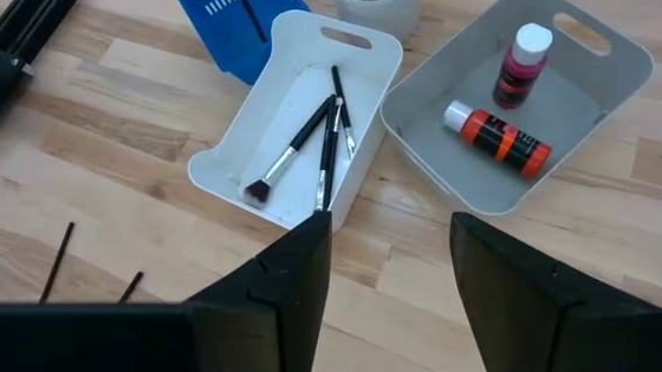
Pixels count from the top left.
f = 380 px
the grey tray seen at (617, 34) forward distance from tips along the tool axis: 9.3 in
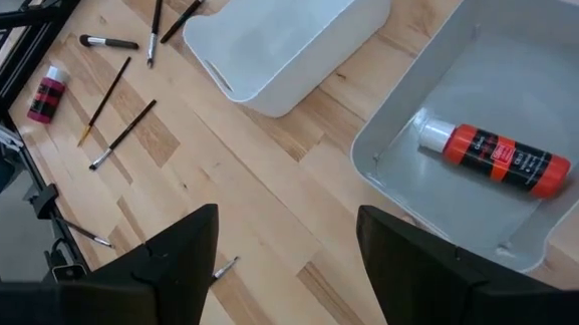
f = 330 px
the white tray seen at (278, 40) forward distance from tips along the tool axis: 12.9 in
